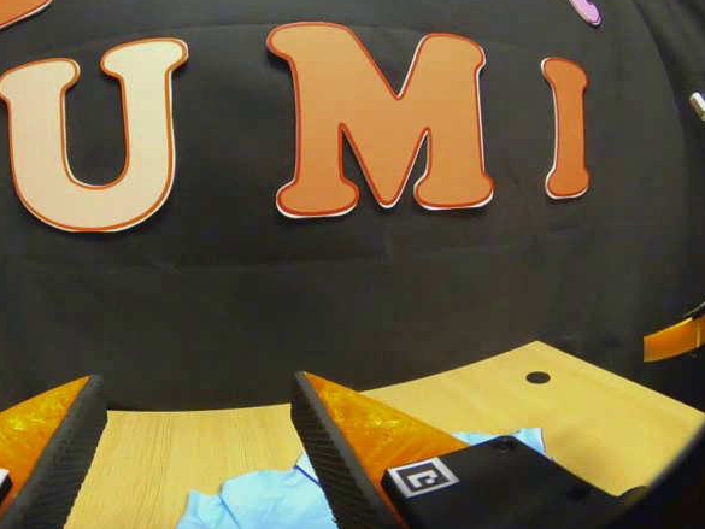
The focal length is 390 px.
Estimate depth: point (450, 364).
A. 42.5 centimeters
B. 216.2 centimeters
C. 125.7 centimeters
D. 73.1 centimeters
D.
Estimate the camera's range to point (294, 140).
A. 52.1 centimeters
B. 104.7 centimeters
A.
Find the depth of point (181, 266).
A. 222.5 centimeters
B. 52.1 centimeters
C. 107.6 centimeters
B.
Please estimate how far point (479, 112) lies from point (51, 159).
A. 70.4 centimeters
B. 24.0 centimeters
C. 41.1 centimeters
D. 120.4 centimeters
A.
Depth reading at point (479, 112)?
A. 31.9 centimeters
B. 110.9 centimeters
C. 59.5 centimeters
C.
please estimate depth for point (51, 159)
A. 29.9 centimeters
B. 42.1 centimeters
B.
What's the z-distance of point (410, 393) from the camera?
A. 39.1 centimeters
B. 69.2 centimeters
B.
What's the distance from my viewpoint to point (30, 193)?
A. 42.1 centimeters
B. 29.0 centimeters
A.
